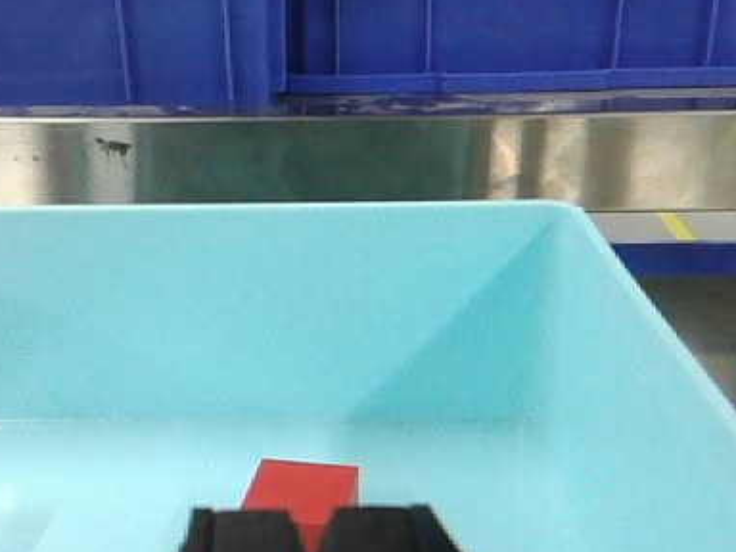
Q: whether the red cube near column 303, row 487 is farther from the viewer than the spot at pixel column 687, row 365
Return a boolean.
A: True
Q: In terms of depth, which comes first from the camera: the spot at pixel column 413, row 119 or the spot at pixel column 50, row 298?
A: The spot at pixel column 50, row 298
Q: What distance separates the spot at pixel column 666, row 541 from the camera in centimetres? Round it.
A: About 26 centimeters
Q: Which is farther away in this picture, the spot at pixel column 188, row 491 or the spot at pixel column 353, row 45?
A: The spot at pixel column 353, row 45
Q: Could you tell me how far apart the red cube near column 303, row 487 and the spot at pixel column 666, row 541 really are in centimetres? Round it.
A: About 11 centimeters
Q: At what distance from the camera does the spot at pixel column 250, row 413 appear in centimetres? Round it.
A: About 40 centimeters
